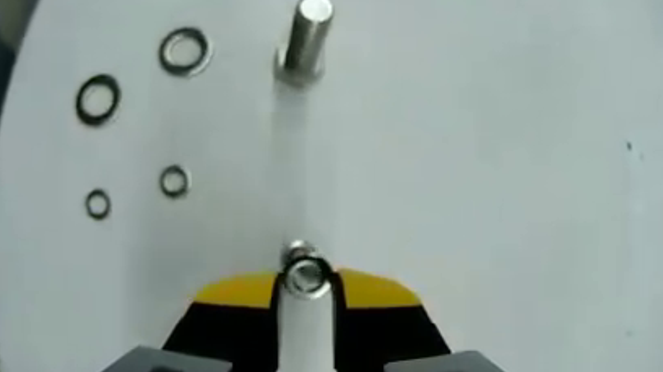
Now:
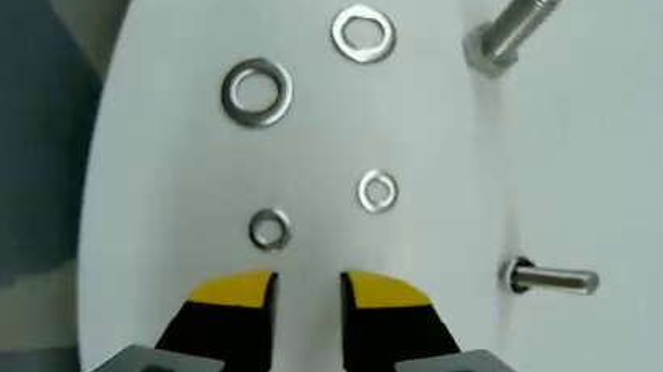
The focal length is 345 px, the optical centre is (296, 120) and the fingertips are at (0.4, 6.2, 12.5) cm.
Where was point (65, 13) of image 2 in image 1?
out of view
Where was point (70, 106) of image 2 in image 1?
out of view
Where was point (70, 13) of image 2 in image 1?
out of view
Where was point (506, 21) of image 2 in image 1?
[295, 40]
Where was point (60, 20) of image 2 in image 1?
out of view
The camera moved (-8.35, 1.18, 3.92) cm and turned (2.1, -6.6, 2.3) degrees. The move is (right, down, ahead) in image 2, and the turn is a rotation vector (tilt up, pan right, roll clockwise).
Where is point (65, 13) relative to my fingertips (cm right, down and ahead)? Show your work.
Same point in image 1: out of view, so can't triangulate
Depth ≈ 17.4 cm
Right of the camera ≈ -14.5 cm
Down from the camera ≈ -6.7 cm
Offset = (right, down, depth) - fingertips = (-14.5, -6.7, 17.4) - (0.4, 6.2, 12.5) = (-14.9, -12.9, 4.9) cm
Is that point where the fingertips would close? no
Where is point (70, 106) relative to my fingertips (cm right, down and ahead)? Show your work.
Same point in image 1: out of view, so can't triangulate
Depth ≈ 17.1 cm
Right of the camera ≈ -13.3 cm
Down from the camera ≈ -0.8 cm
Offset = (right, down, depth) - fingertips = (-13.3, -0.8, 17.1) - (0.4, 6.2, 12.5) = (-13.7, -7.0, 4.6) cm
Is that point where the fingertips would close? no
